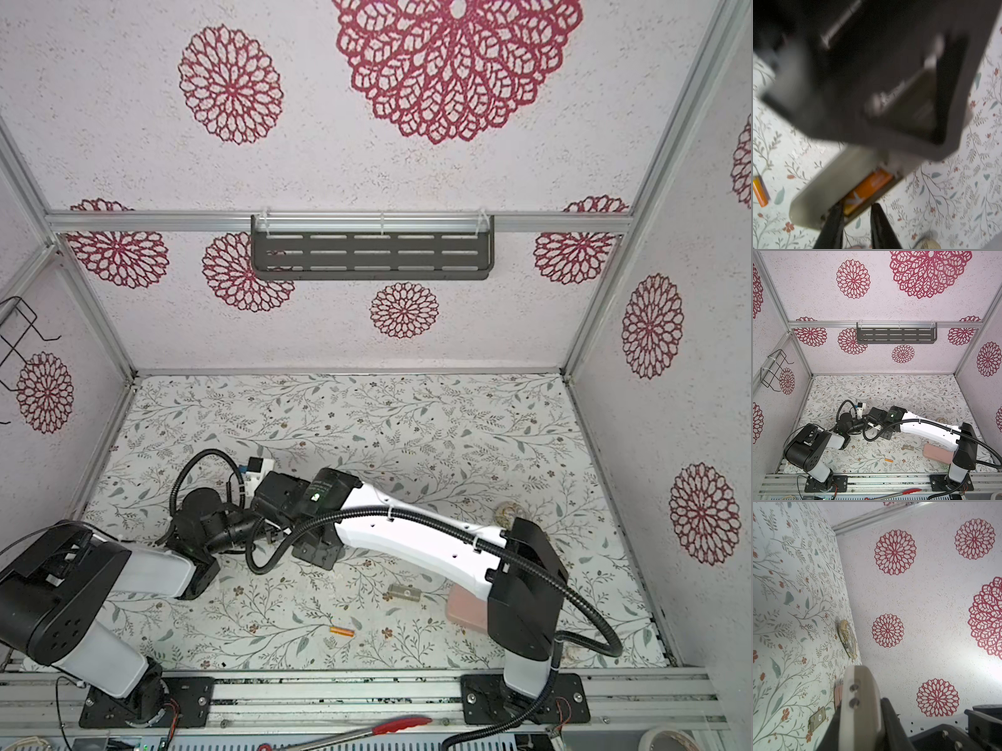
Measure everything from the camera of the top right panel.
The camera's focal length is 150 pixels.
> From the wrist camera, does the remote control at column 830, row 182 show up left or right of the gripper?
With respect to the fingers, the remote control at column 830, row 182 is located on the left.
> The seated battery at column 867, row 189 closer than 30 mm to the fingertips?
yes
